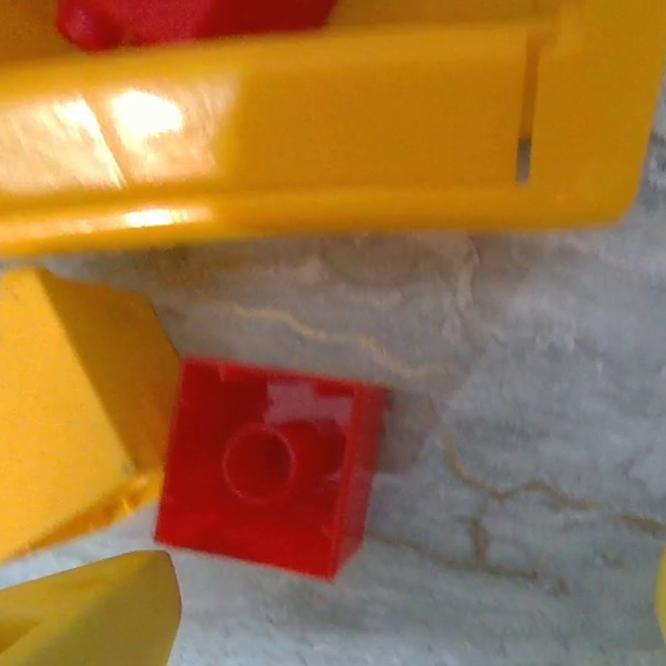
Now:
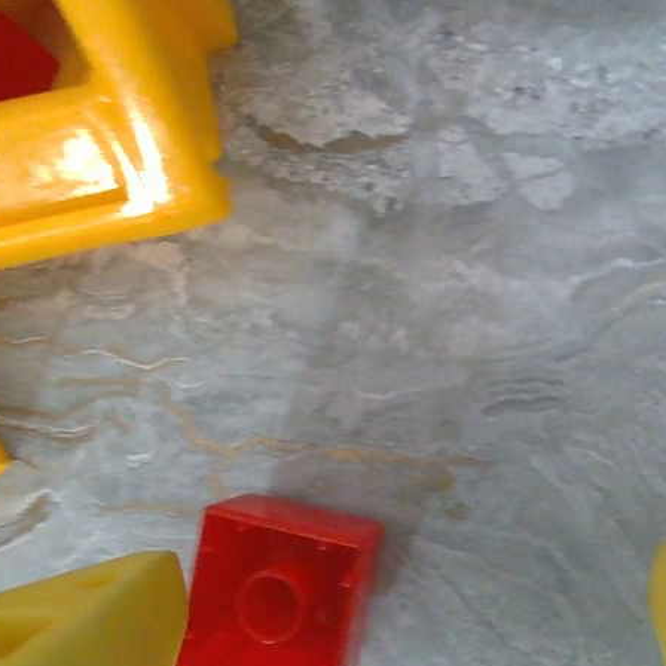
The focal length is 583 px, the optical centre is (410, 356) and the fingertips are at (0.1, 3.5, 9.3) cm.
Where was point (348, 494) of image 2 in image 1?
[643, 573]
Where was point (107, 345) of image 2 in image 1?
[361, 336]
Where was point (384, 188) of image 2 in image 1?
out of view
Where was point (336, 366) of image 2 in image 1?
[652, 417]
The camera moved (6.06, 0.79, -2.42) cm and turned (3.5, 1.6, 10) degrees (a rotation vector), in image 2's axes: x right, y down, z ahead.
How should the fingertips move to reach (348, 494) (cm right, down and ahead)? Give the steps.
In image 1: (643, 573)
Lens distortion: small
Corrected for the turn = (643, 573) rotated by (-3.5, -1.6, -10) degrees = (667, 568)
Parallax in x = 667 - 348 = 319 px
Pixels from centre = 667 - 410 = 257 px
Depth = (focal length * move right - pixels from centre * move ahead) / parallax = (583 * 6.06 - 257 * (-2.42)) / 319 = (3532.98 - (-621.94)) / 319 = 4154.92 / 319 = 13.0 cm
Right of the camera = (x - centre x) * depth / focal length = (348 - 410) * 13.0 / 583 = -1.4 cm
Down from the camera = (y - centre y) * depth / focal length = (494 - 356) * 13.0 / 583 = 3.1 cm
Offset = (right, down, depth) - fingertips = (-1.4, 3.1, 13.0) - (0.1, 3.5, 9.3) = (-1.5, -0.4, 3.7) cm
Is that point where the fingertips would close? no
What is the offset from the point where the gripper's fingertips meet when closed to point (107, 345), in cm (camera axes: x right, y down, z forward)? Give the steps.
In image 1: (361, 336)
Lens distortion: small
Corrected for the turn = (361, 336) rotated by (-3.5, -1.6, -10) degrees = (345, 382)
Parallax in x = 345 - 107 = 238 px
Pixels from centre = 345 - 410 = -65 px
Depth = (focal length * move right - pixels from centre * move ahead) / parallax = (583 * 6.06 - (-65) * (-2.42)) / 238 = (3532.98 - 157.3) / 238 = 3375.68 / 238 = 14.2 cm
Right of the camera = (x - centre x) * depth / focal length = (107 - 410) * 14.2 / 583 = -7.4 cm
Down from the camera = (y - centre y) * depth / focal length = (345 - 356) * 14.2 / 583 = -0.3 cm
Offset = (right, down, depth) - fingertips = (-7.4, -0.3, 14.2) - (0.1, 3.5, 9.3) = (-7.5, -3.8, 4.9) cm
Is that point where the fingertips would close? no
